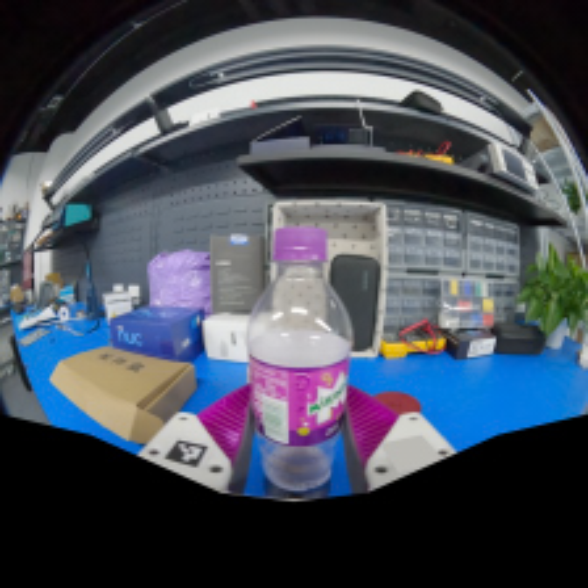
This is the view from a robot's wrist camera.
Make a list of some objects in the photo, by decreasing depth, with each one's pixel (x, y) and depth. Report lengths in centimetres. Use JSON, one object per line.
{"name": "white box", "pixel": [119, 303], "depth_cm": 68.5}
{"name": "purple plastic bag", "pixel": [177, 279], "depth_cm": 55.5}
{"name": "dark gray box", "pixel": [237, 261], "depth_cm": 54.4}
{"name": "white box", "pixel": [353, 227], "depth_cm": 53.2}
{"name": "white box", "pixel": [224, 334], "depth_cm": 47.7}
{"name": "black case", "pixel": [353, 279], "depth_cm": 46.7}
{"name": "black box", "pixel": [463, 345], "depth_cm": 41.8}
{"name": "blue box", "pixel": [156, 332], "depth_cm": 38.3}
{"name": "red round object", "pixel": [400, 402], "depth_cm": 30.6}

